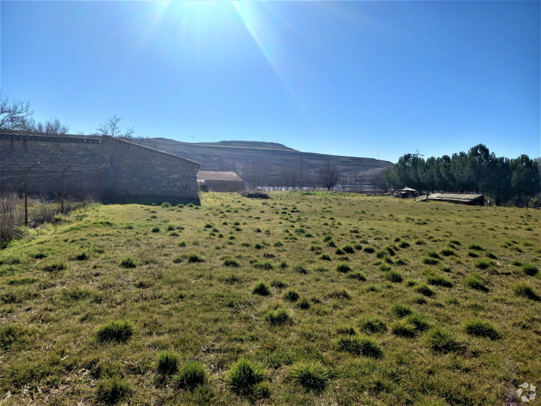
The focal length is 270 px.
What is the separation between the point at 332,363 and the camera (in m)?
3.21

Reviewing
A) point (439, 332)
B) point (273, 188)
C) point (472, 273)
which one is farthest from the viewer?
point (273, 188)

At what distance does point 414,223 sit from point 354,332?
13393 mm

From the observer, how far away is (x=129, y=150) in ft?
70.6

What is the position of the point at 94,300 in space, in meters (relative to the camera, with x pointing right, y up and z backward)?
(-2.89, -1.60, -4.51)

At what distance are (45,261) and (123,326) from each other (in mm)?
3974

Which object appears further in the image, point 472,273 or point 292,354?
point 472,273

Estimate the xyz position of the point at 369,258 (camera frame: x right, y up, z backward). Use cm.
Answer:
(280, -158, -774)

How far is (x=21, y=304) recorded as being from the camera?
423 centimetres

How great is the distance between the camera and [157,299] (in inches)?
183

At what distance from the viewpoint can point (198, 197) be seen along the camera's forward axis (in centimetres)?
2412

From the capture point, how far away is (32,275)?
531 centimetres

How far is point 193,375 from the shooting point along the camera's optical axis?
9.43 feet

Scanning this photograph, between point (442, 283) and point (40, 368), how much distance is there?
22.2ft

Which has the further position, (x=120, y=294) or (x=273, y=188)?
(x=273, y=188)

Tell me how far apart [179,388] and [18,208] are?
11.1m

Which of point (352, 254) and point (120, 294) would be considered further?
point (352, 254)

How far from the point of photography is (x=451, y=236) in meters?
11.3

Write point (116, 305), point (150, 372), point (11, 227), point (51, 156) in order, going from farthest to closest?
point (51, 156) → point (11, 227) → point (116, 305) → point (150, 372)

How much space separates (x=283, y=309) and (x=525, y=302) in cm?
439

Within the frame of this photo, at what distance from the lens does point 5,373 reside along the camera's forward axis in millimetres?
2820

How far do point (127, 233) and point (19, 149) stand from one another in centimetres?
1565

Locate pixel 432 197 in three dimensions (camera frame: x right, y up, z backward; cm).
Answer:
(2145, 69, -3628)
